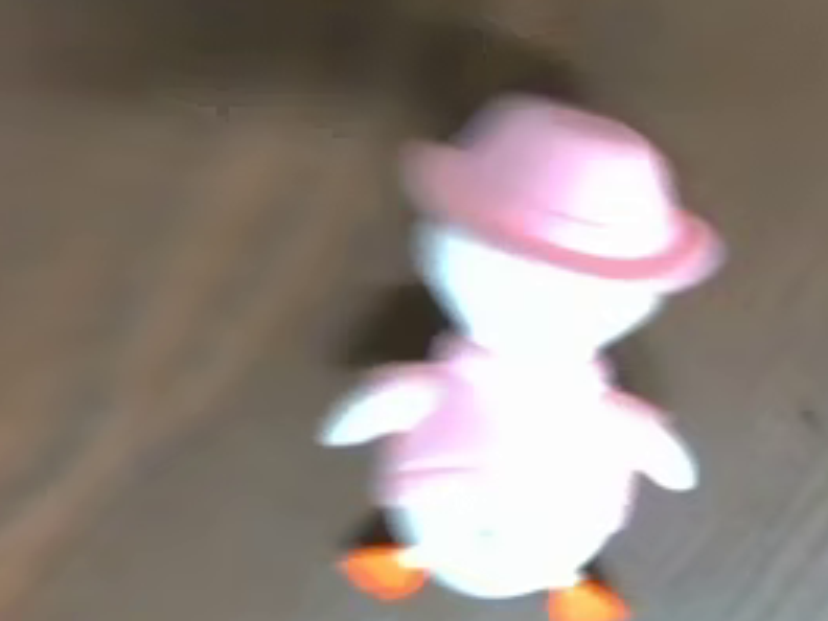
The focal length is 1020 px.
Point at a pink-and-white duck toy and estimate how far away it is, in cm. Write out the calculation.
Location: (559, 236)
Opposite edges: (465, 594), (612, 120)
Size in the image = √((612 - 465)² + (594 - 120)²) = 496 px
True size ≈ 10.6 cm
Depth = focal length × true size / size in the image = 1020 × 10.6 / 496 = 21.8 cm
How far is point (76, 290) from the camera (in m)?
0.252
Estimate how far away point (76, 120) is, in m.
0.250
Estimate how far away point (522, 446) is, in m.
0.208
